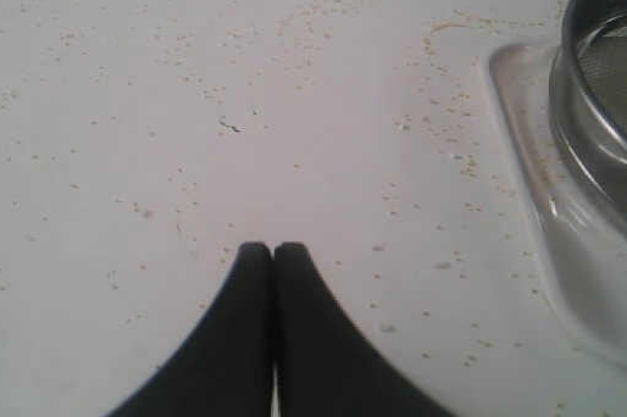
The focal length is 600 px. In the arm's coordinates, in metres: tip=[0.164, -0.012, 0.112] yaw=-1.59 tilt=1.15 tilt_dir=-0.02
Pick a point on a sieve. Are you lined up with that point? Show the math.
Sieve: pixel (601, 79)
Spot straight below the gripper: below the image
Gap right in the image ≈ 0.181 m
Gap up in the image ≈ 0.190 m
Image right, in the arm's axes = (cos(yaw), sin(yaw)) = (cos(-1.59), sin(-1.59)) = (-0.019, -1.000)
Image up, in the arm's axes = (-sin(yaw), cos(yaw)) = (1.000, -0.019)
Move = gap right · image right + gap up · image up = 0.181 · (-0.019, -1.000) + 0.190 · (1.000, -0.019) = (0.187, -0.185) m
Goal = tip + move = (0.164, -0.012) + (0.187, -0.185) = (0.351, -0.197) m
Length of the move = √(0.187² + (-0.185)²) = 0.263 m
Lined up (within 0.02 m)? 0.263 ≥ 0.02, so no
